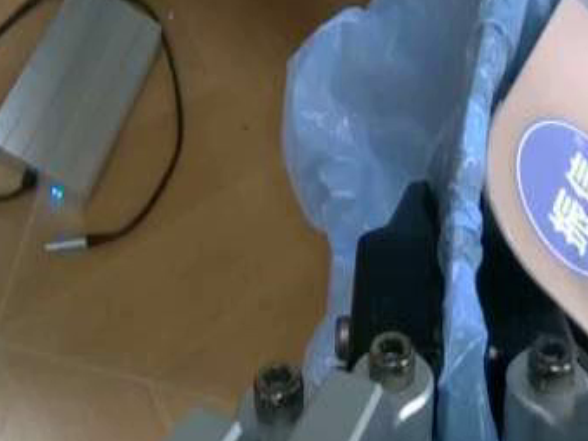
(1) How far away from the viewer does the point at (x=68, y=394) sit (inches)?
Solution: 32.0 inches
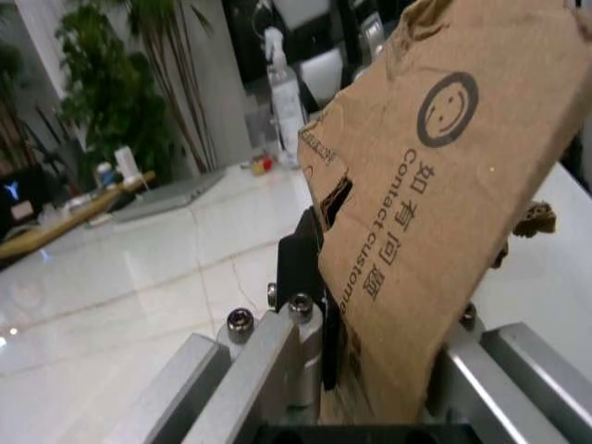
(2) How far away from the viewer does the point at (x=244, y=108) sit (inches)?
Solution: 105.5 inches
